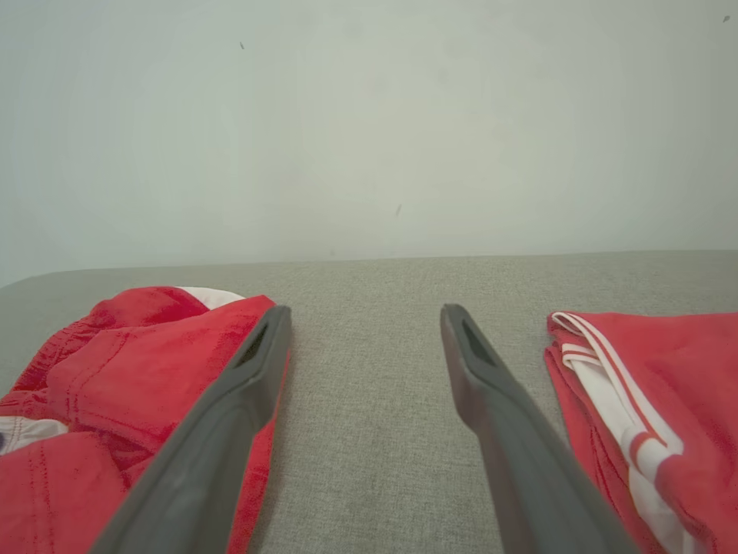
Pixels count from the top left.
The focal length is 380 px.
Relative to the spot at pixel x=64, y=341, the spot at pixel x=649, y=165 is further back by 0.17m.
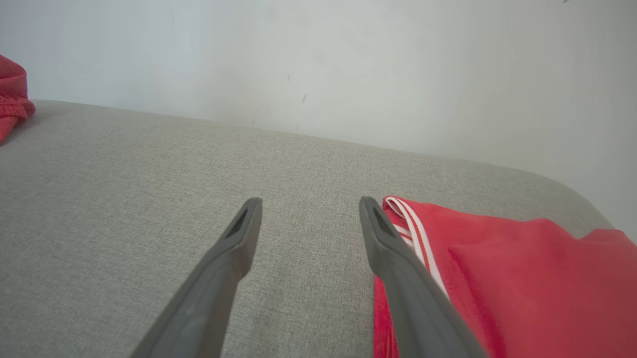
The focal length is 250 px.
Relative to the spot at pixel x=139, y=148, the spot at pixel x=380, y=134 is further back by 0.22m.
